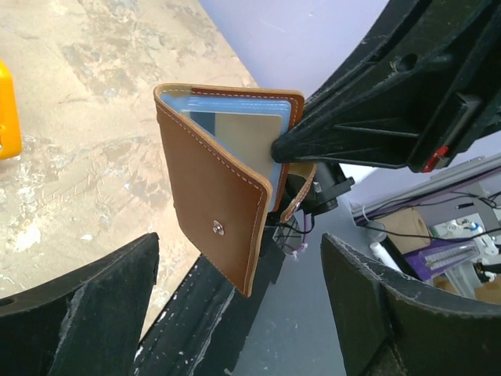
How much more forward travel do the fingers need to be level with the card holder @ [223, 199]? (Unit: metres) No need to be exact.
0.01 m.
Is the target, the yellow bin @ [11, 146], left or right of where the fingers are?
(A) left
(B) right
A
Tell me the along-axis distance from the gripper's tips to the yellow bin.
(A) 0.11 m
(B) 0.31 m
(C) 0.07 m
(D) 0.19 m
A
